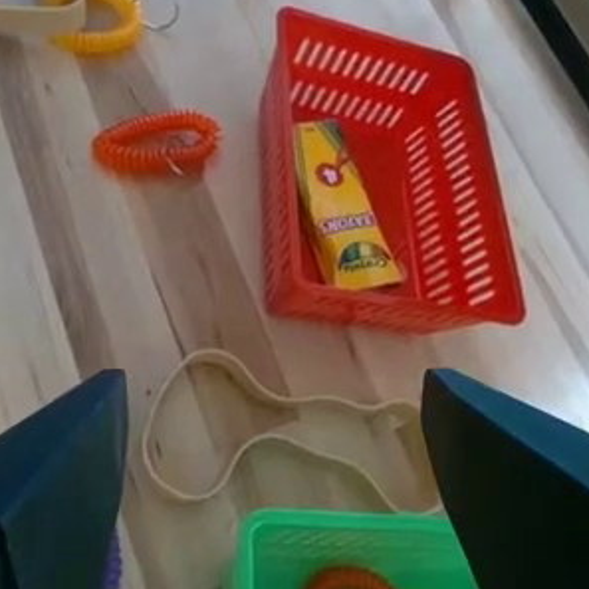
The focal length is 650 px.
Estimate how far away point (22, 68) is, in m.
0.32
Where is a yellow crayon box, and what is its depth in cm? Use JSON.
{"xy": [353, 252], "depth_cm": 31.0}
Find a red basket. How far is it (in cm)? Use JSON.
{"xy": [353, 76], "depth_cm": 34.3}
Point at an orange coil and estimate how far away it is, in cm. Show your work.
Pixel: (123, 153)
Opposite edges: (93, 148), (218, 140)
Size in the image = √((218 − 93)² + (148 − 140)²) = 125 px
Actual size ≈ 6.2 cm
Depth = focal length × actual size / size in the image = 650 × 6.2 / 125 = 32.2 cm
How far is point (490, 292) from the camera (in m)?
0.30
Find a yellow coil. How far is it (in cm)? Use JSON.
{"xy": [88, 42], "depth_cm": 32.7}
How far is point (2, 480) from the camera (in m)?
0.07
